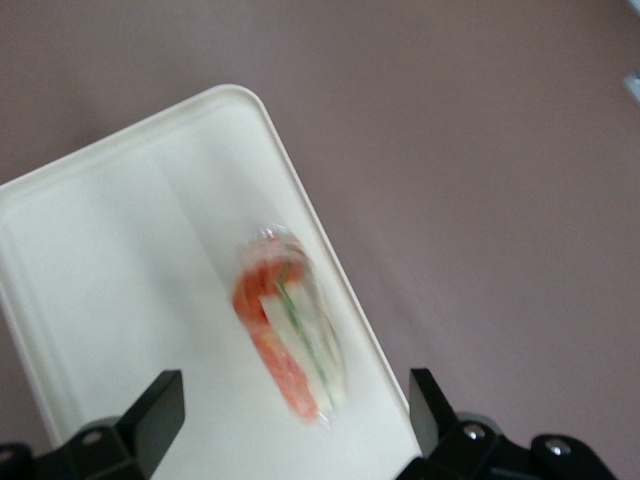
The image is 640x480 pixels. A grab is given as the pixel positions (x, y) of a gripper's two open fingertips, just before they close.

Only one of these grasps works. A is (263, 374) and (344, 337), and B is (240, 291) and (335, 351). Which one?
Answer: A

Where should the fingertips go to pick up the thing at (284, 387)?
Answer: [[243, 348], [338, 313]]

